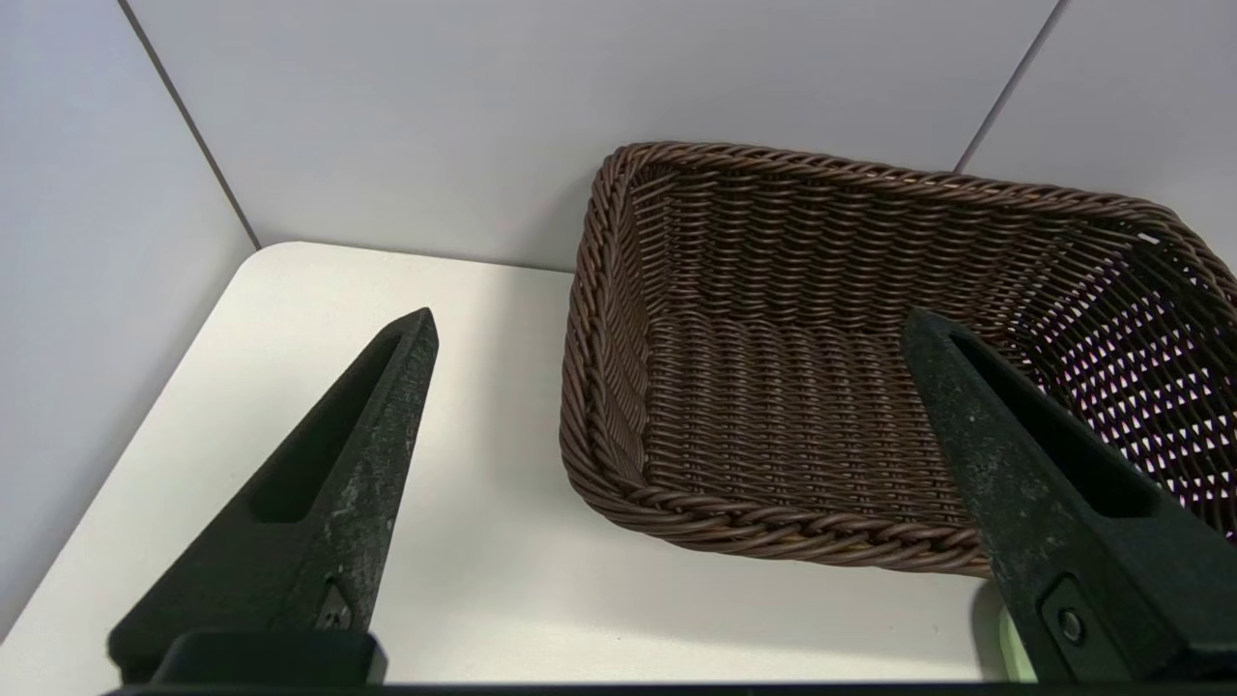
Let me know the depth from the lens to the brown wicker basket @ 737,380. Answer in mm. 343 millimeters
